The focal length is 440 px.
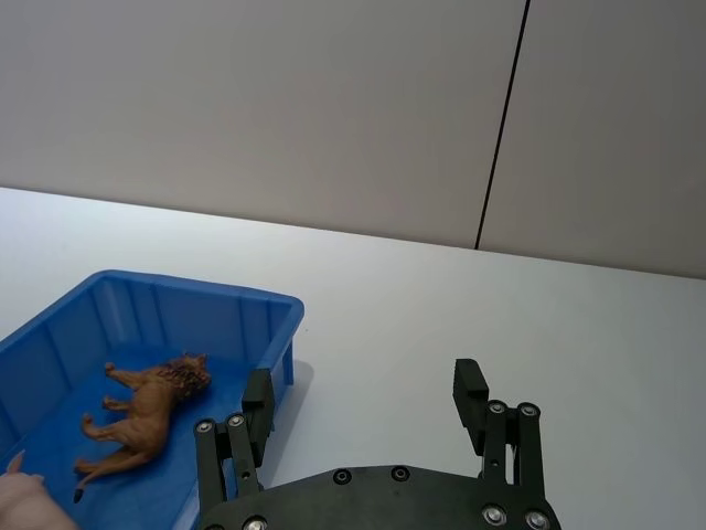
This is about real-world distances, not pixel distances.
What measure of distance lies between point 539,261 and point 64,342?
522 mm

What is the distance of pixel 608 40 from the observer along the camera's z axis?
0.45m

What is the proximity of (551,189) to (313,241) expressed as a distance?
30.5cm

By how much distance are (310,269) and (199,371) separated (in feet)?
0.70

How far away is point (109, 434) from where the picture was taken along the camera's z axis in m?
0.28

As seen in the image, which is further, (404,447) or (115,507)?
(404,447)

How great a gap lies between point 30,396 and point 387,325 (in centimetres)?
29.5

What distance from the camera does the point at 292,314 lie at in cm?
32.6

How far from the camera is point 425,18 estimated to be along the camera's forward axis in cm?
47.0

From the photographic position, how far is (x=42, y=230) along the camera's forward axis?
562mm

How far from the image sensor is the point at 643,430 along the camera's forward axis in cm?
33.7

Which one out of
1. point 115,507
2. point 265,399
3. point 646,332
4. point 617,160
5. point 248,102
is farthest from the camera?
point 248,102

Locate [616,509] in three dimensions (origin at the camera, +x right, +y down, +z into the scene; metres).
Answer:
(0.173, 0.159, 0.281)

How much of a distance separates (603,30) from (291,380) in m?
0.46

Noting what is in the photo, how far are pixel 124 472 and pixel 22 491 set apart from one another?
0.06 meters

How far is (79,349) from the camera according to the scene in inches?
13.31

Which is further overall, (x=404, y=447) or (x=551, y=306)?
(x=551, y=306)

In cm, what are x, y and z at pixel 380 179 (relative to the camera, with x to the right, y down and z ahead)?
(3.7, -11.2, 56.7)

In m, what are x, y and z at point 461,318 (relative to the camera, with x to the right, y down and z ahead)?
(0.115, 0.055, 0.452)

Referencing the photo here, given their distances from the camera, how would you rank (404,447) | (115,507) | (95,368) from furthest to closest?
(95,368) → (404,447) → (115,507)

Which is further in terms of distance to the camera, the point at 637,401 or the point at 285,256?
the point at 285,256

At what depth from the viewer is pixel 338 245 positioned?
57.1 cm

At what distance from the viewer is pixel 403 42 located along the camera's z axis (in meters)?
0.48
